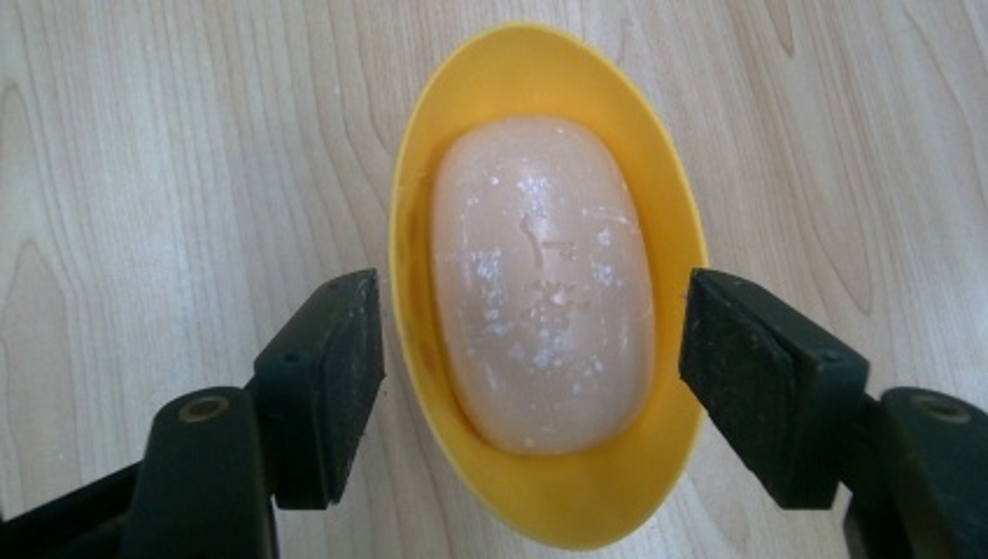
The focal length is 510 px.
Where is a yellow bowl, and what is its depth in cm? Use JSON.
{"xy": [574, 499], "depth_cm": 10.6}
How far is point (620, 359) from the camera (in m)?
0.110
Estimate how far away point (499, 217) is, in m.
0.110
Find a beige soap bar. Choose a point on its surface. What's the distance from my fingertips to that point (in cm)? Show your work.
Where the fingertips would meet: pixel (533, 308), depth ~ 11.2 cm
Beige soap bar: pixel (539, 262), depth ~ 10.7 cm
Forward = object depth - fingertip depth = 10.7 - 11.2 = -0.5 cm
Right of the fingertips ~ 0.1 cm
Down from the fingertips ~ -1.0 cm
Total distance = sqrt(forward**2 + right**2 + down**2) = sqrt((-0.5)**2 + 0.1**2 + (-1.0)**2) = 1.1 cm
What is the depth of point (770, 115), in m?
0.185
